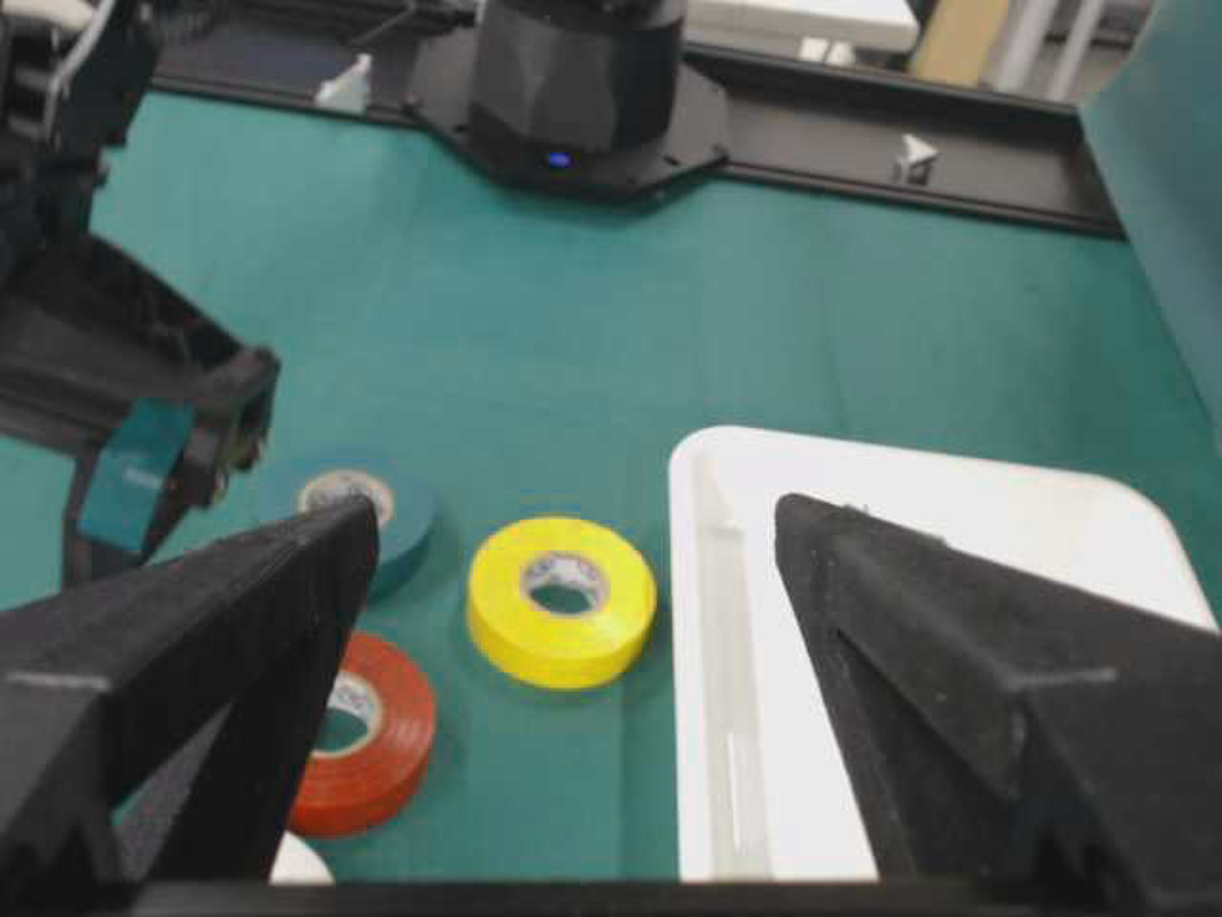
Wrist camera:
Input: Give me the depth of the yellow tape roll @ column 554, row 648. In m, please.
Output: 0.453 m
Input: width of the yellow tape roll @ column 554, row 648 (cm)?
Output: 7.0 cm
